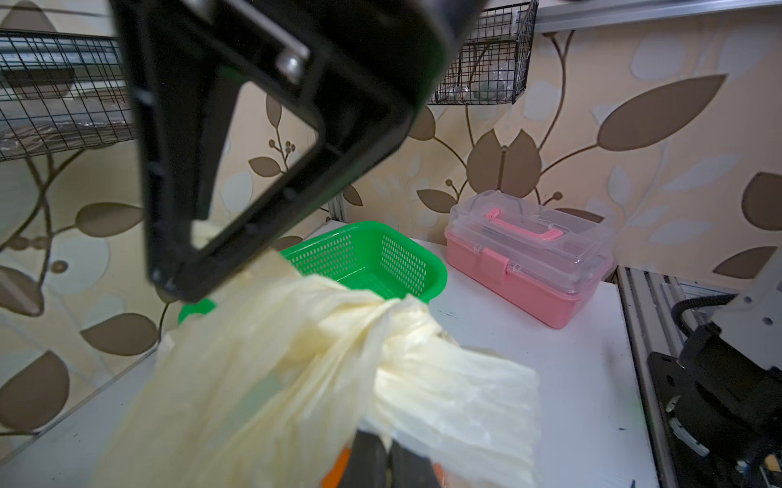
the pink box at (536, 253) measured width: 17.4 cm
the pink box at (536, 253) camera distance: 43.5 cm
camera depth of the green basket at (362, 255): 59.3 cm
